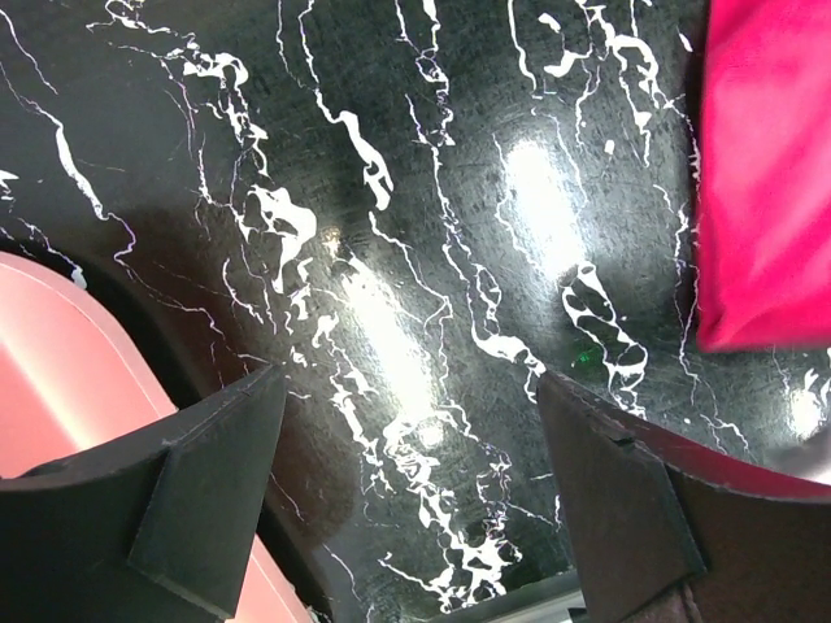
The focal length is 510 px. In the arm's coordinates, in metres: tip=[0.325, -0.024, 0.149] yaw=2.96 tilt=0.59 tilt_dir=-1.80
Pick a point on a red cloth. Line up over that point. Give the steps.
Red cloth: at (762, 217)
Going straight down, the gripper lands at: (406, 283)
Error right in the picture ≈ 0.189 m
Error up in the picture ≈ 0.040 m
Picture right, in the arm's axes = (cos(yaw), sin(yaw)) = (cos(2.96), sin(2.96)) = (-0.984, 0.181)
Picture up, in the arm's axes = (-sin(yaw), cos(yaw)) = (-0.181, -0.984)
Move = error right × picture right + error up × picture up = 0.189 × (-0.984, 0.181) + 0.040 × (-0.181, -0.984) = (-0.193, -0.005) m
New position = tip + move = (0.325, -0.024) + (-0.193, -0.005) = (0.132, -0.029) m
Length of the move = √((-0.193)² + (-0.005)²) = 0.193 m
Lined up to begin with (within 0.02 m)? 0.193 ≥ 0.02, so no
